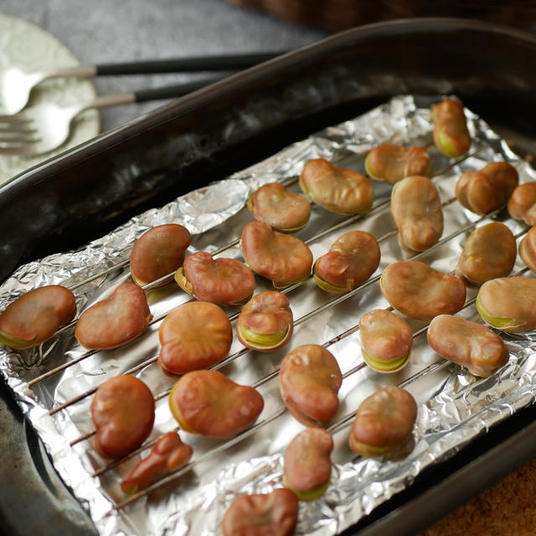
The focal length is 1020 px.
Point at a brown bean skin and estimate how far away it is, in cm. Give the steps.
Location: (213, 404)
Edge pixels: (169, 396), (260, 412)
Apparent size = √((260 − 169)² + (412 − 396)²) = 92 px
Actual size ≈ 2.7 cm
Depth = focal length × actual size ÷ apparent size = 1020 × 2.7 ÷ 92 = 29.9 cm
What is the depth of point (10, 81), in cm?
39.4
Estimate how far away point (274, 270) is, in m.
0.330
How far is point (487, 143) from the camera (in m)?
0.379
